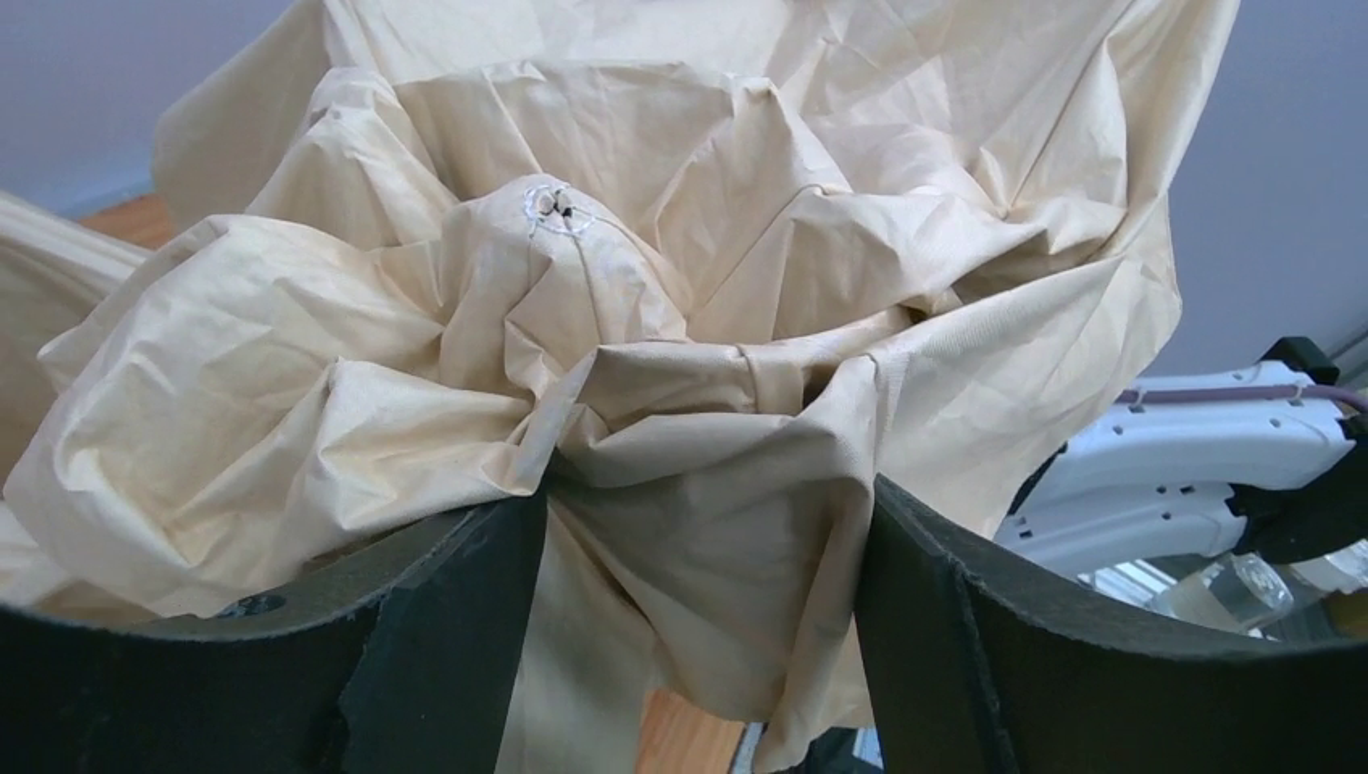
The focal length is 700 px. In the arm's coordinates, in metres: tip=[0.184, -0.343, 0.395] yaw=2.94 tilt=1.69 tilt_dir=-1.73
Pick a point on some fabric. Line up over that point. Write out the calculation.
Fabric: pixel (842, 291)
Going straight down, the gripper lands at: (690, 475)
Gap right in the picture ≈ 0.018 m
Gap up in the picture ≈ 0.021 m
Picture right, in the arm's axes = (cos(yaw), sin(yaw)) = (cos(2.94), sin(2.94)) = (-0.980, 0.200)
Picture up, in the arm's axes = (-sin(yaw), cos(yaw)) = (-0.200, -0.980)
Move = gap right × picture right + gap up × picture up = 0.018 × (-0.980, 0.200) + 0.021 × (-0.200, -0.980) = (-0.022, -0.017) m
New position = tip + move = (0.184, -0.343) + (-0.022, -0.017) = (0.162, -0.360) m
Length of the move = √((-0.022)² + (-0.017)²) = 0.028 m
Already lined up (within 0.02 m)? 0.028 ≥ 0.02, so no
